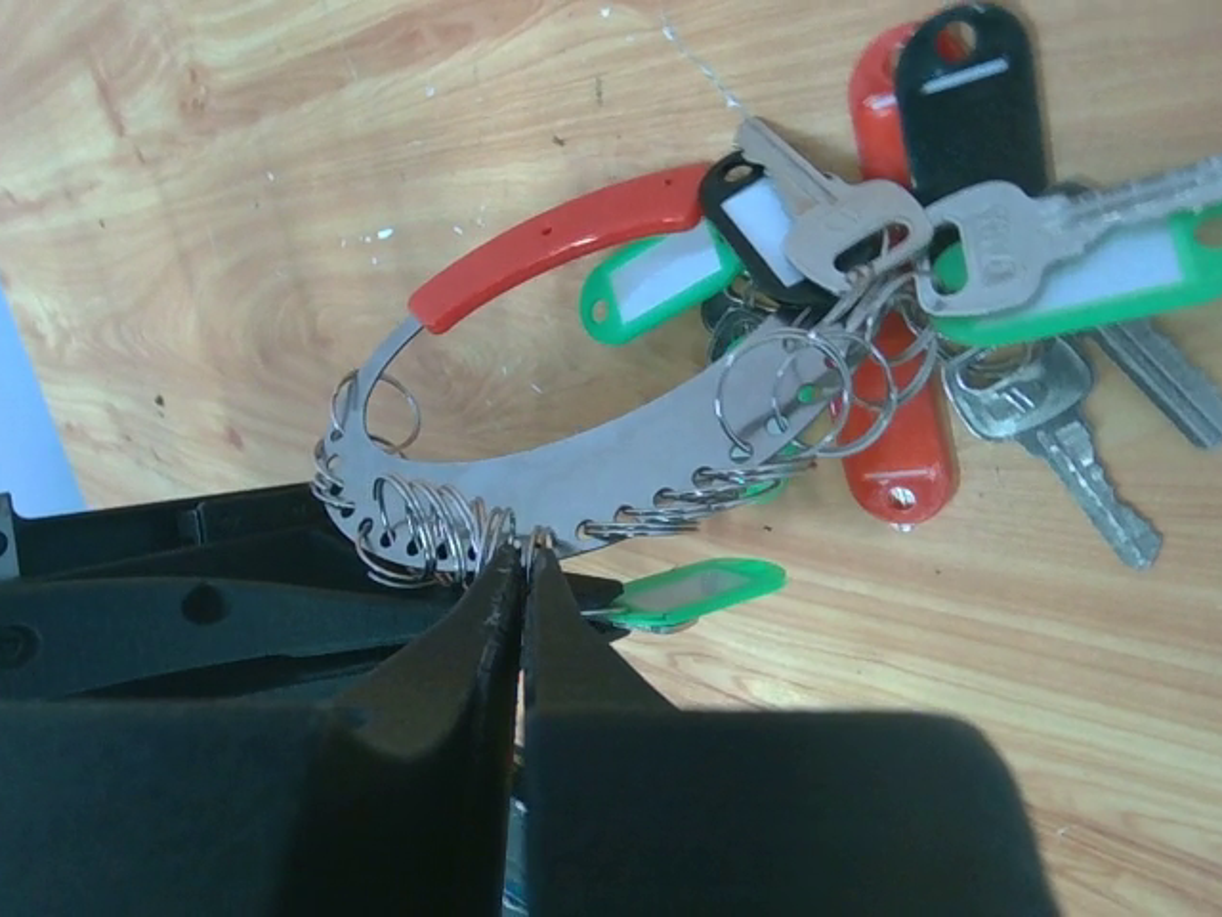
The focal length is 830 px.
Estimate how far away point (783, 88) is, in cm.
17.1
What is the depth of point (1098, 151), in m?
0.138
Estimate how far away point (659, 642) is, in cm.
26.0
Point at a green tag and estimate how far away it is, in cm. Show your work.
Location: (1159, 268)
Endpoints: (1094, 249), (1115, 322)
Apparent span = sqrt((1115 - 1094)^2 + (322 - 249)^2) = 76 px
Physical span: about 1.2 cm
Distance from the camera = focal length * physical span / apparent span = 830 * 1.2 / 76 = 13.1 cm
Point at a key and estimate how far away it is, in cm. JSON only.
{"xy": [1024, 234], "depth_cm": 13.8}
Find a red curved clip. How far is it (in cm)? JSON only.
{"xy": [648, 205], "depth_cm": 18.7}
